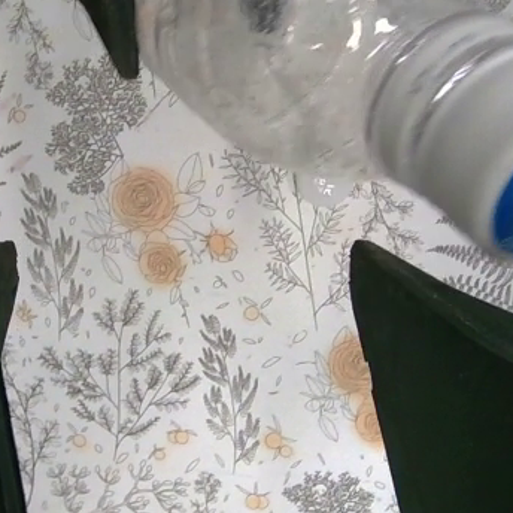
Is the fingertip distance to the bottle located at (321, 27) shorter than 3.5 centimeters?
no
